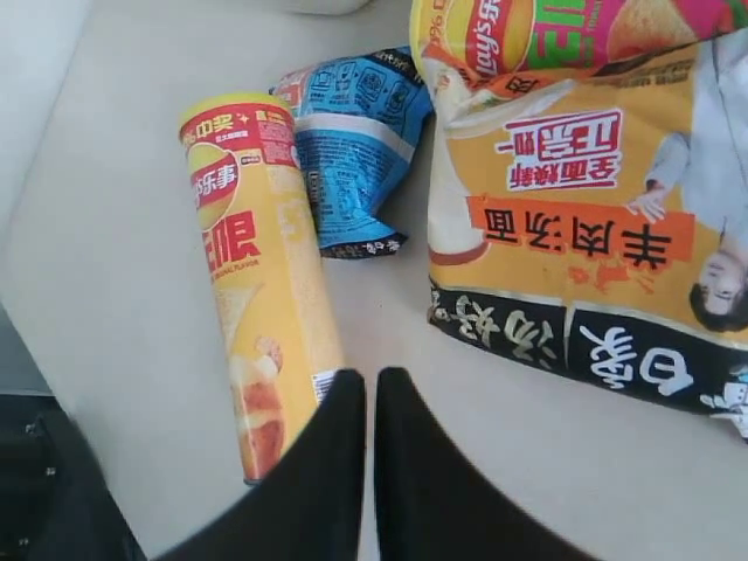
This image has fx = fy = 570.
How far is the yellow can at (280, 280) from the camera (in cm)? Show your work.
True size ≈ 5.9 cm
Edges: (215, 293), (322, 273)
Size in pixels = √((322 - 215)² + (293 - 273)²) = 109 px
Distance = focal length × true size / size in pixels = 570 × 5.9 / 109 = 30.9 cm
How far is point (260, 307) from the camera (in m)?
0.303
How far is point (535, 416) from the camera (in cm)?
26.9
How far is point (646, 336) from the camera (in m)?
0.204
